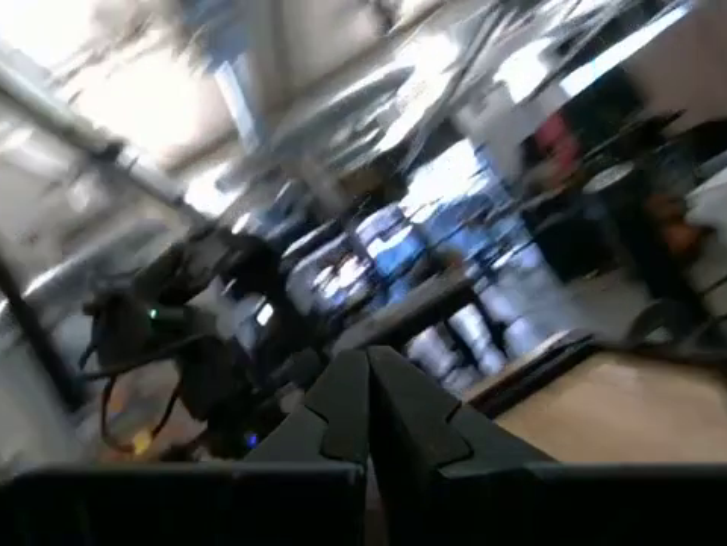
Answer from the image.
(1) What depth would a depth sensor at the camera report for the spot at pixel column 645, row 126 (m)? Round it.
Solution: About 4.6 m.
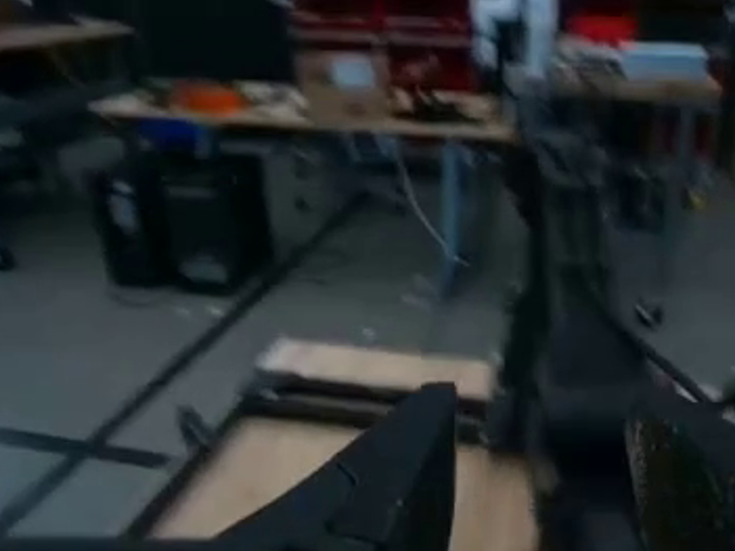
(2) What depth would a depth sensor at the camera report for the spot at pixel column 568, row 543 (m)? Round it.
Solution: About 0.3 m.
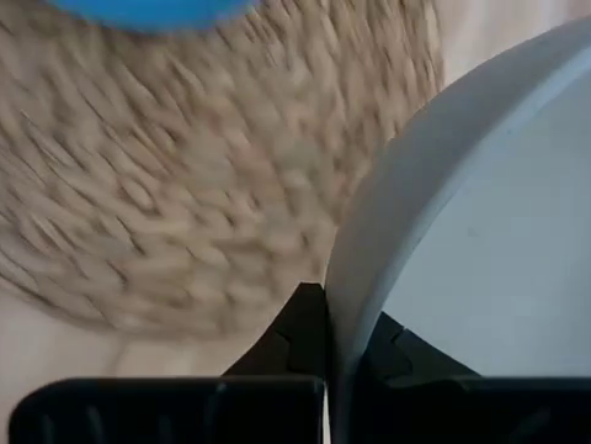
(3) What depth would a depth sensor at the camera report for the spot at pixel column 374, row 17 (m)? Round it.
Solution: About 0.3 m.
